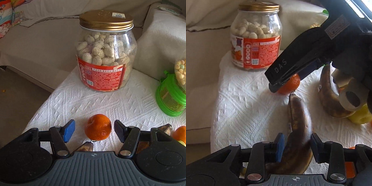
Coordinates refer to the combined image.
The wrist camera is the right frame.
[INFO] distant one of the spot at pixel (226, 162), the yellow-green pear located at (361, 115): the yellow-green pear located at (361, 115)
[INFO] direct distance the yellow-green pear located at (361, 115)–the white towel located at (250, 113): 18 cm
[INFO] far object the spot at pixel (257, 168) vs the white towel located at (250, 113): the white towel located at (250, 113)
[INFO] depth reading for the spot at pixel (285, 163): 11 cm
